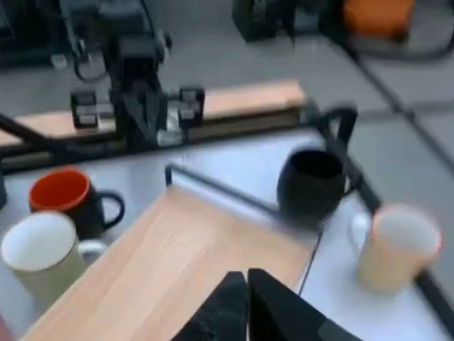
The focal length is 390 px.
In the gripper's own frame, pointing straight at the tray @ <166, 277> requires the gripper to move down.
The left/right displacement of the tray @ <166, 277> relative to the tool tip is 49 mm to the left.
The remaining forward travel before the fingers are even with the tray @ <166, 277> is 270 mm.
